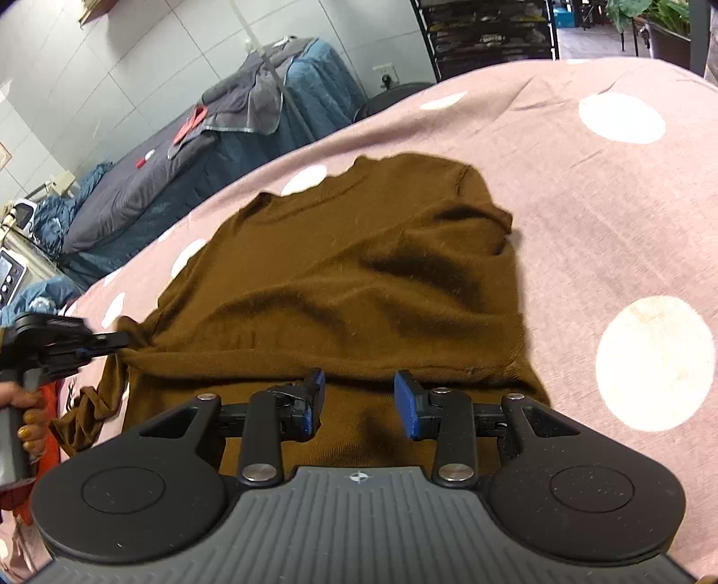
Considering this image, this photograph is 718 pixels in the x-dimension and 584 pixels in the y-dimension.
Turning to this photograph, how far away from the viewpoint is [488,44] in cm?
64.7

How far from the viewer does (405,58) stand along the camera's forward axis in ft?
3.61

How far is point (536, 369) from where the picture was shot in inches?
6.49

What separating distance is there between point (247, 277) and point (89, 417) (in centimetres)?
31.9

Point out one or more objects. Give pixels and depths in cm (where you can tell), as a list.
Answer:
- sleeve [90,413]: 32.6 cm
- black wire rack [485,32]
- brown sweater [359,279]: 25.0 cm

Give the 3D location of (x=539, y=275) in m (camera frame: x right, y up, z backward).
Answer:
(0.111, 0.016, -0.192)

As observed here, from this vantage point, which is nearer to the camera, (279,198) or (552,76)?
(552,76)

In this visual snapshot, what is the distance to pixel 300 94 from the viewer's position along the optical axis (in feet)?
2.50

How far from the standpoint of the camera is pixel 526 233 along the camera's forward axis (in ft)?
0.69

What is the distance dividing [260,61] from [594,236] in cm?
98.7

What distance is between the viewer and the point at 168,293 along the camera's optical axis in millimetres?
382

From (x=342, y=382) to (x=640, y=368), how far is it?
17.8cm

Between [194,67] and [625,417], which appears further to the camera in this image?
[194,67]

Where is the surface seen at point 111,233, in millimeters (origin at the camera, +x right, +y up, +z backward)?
(-1049, 274, -1072)

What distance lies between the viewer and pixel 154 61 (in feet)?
3.57

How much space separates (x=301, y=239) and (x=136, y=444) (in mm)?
293

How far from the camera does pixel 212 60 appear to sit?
112.9 centimetres

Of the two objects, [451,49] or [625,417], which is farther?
[451,49]
